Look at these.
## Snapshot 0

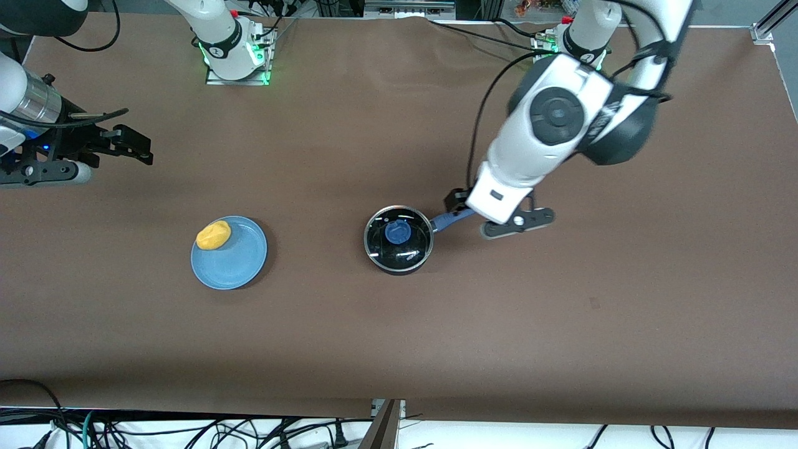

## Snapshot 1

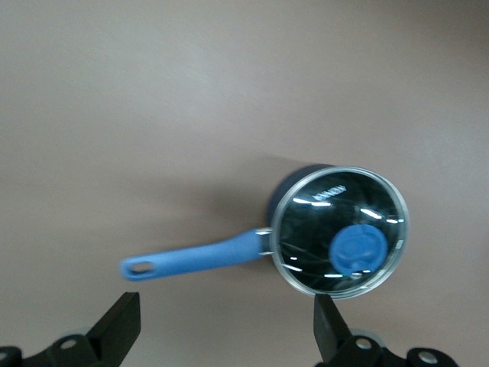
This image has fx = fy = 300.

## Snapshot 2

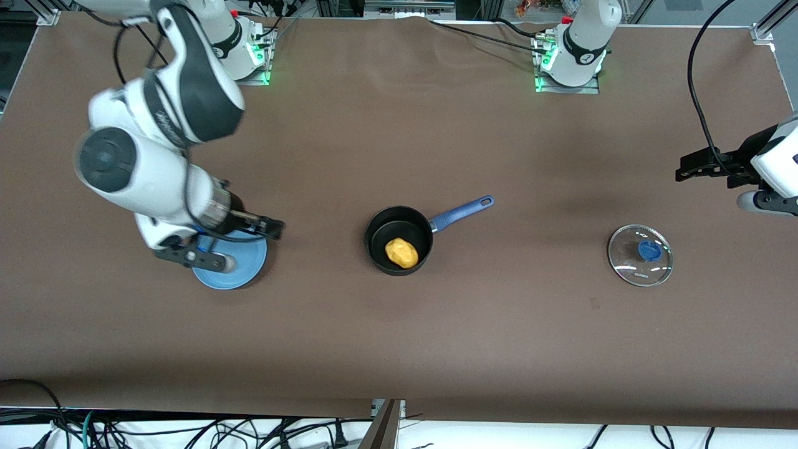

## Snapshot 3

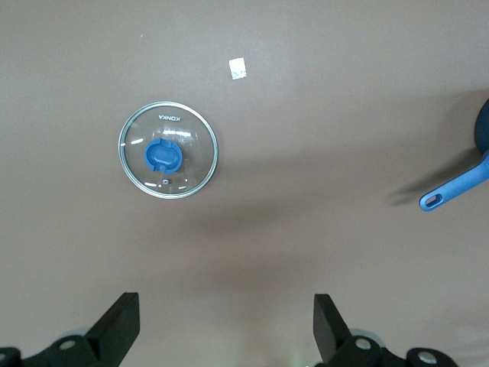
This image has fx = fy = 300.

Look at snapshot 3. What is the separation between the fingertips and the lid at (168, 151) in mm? The gap is 365 mm.
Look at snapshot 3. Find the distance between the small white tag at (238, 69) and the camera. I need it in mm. That's 497 mm.
